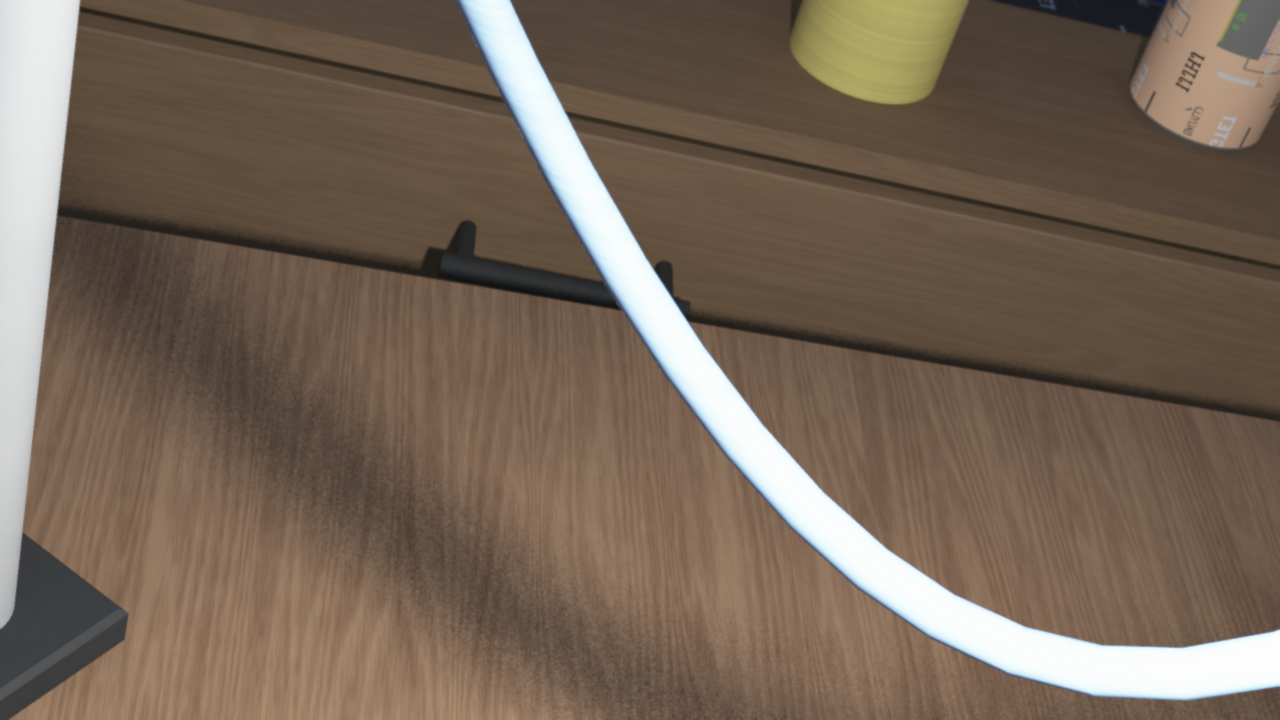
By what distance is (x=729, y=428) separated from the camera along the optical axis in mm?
404

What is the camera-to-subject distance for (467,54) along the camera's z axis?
0.897 metres

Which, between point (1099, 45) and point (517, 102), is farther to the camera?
point (1099, 45)

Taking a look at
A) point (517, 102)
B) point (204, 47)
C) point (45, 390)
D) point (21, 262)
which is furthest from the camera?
point (204, 47)

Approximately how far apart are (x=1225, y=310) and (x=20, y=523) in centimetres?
58.3

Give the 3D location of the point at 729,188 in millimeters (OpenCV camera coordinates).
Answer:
(38, -74, 918)

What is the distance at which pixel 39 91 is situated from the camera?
18.80 inches

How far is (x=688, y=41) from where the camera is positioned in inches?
37.54

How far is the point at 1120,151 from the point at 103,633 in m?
0.554

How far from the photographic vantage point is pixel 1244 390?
0.991 m

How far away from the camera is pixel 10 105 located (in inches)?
18.75

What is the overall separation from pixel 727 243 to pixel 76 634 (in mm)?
413

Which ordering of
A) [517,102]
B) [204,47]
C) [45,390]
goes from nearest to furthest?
[517,102], [45,390], [204,47]

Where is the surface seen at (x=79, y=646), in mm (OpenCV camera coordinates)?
(-156, 80, 595)

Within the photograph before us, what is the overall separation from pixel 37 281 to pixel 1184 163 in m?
0.617

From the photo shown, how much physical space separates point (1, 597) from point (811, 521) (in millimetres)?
275

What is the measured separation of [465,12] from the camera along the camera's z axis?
397 mm

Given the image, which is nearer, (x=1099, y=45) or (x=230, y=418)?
(x=230, y=418)

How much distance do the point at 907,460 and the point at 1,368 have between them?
0.358 metres

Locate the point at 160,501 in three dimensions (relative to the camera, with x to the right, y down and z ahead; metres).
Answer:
(-0.149, 0.044, 0.664)

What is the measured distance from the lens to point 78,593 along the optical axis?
0.607 m

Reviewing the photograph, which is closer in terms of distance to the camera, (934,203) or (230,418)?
(230,418)

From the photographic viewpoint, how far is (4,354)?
523 millimetres
